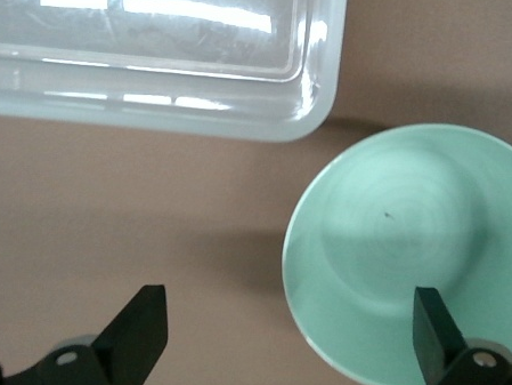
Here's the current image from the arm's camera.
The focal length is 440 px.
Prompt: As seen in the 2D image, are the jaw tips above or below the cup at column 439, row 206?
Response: Below.

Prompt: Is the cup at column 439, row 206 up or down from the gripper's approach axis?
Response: Up.

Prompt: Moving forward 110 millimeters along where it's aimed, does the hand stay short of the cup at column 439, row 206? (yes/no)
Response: No.

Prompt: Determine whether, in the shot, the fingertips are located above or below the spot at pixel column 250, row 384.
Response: Above.

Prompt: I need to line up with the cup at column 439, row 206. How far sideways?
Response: Right 0.072 meters.

